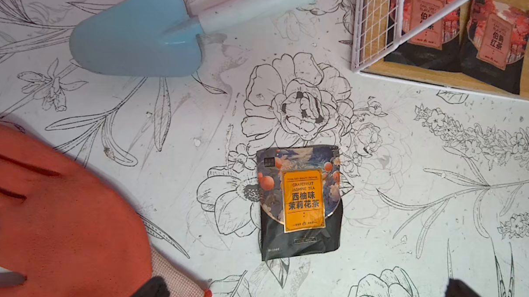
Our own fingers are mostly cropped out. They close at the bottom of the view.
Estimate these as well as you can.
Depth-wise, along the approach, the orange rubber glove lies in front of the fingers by 0.099 meters.
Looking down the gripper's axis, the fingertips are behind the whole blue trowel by 0.184 meters.
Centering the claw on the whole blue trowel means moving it 0.140 meters left and 0.040 meters up.
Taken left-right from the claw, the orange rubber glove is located 0.177 meters left.
